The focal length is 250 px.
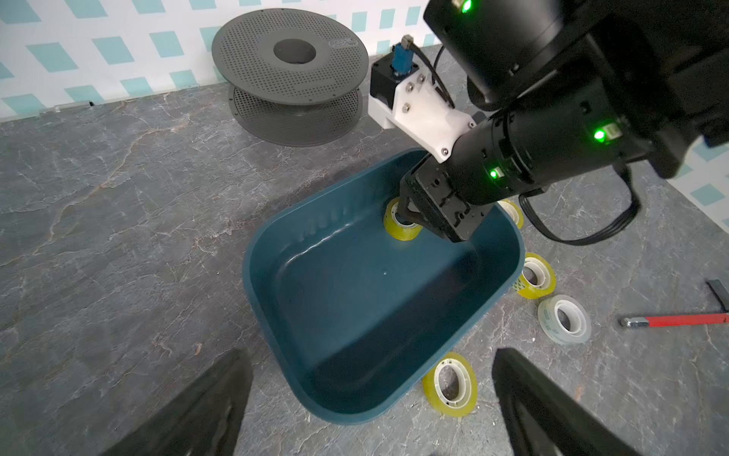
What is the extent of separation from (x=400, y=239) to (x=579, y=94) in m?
0.204

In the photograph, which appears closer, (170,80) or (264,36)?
(264,36)

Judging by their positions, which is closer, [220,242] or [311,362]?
[311,362]

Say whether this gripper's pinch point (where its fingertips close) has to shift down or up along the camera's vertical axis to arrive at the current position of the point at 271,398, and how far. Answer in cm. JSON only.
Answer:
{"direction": "down", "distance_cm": 9.2}

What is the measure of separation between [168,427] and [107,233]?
11.67 inches

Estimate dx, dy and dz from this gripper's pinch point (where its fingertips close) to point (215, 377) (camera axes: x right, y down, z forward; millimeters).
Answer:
(-46, -6, -18)

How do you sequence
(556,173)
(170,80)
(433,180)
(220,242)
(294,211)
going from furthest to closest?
(170,80), (220,242), (294,211), (433,180), (556,173)

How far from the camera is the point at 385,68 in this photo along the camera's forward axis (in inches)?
8.10

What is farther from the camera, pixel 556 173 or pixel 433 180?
pixel 433 180

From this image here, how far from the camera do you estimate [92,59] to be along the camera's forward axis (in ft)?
1.075

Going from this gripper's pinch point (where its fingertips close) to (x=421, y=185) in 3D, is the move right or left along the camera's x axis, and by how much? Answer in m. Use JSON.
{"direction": "right", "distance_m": 0.041}

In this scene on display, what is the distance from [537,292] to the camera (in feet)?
0.930

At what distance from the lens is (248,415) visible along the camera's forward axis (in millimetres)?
209

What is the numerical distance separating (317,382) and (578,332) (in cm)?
27.2

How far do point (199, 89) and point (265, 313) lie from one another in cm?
34.4

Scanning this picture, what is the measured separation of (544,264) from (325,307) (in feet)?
0.846

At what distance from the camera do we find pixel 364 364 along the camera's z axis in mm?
235

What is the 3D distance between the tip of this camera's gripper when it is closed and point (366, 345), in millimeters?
161

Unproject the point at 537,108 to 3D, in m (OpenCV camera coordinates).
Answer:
(0.093, -0.057, 0.139)

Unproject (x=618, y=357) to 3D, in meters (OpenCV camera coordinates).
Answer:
(0.275, 0.141, 0.279)

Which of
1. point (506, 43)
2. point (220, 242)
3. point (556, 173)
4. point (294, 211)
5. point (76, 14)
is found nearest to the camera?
point (506, 43)

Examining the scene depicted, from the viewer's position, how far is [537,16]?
0.106 m

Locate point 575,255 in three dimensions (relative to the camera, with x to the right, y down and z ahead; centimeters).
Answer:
(27.5, 4.3, 33.6)

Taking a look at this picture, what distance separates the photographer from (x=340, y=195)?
25.8 cm

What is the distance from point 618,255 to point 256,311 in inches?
17.79

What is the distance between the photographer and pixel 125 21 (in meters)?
0.317

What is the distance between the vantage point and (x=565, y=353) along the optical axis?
0.272 m
